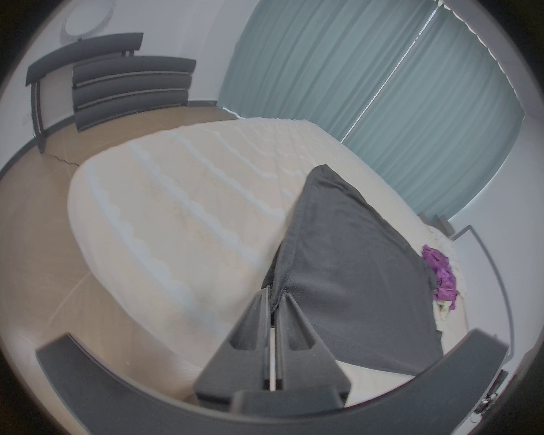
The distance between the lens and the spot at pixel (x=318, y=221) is 22.3 centimeters.
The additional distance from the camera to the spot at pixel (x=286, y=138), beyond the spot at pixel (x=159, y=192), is 31.0 centimeters.
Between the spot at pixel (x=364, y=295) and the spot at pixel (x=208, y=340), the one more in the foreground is the spot at pixel (x=208, y=340).
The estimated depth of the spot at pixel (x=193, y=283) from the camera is 11.3 centimeters.
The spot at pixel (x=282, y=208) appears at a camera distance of 22.7 centimeters.
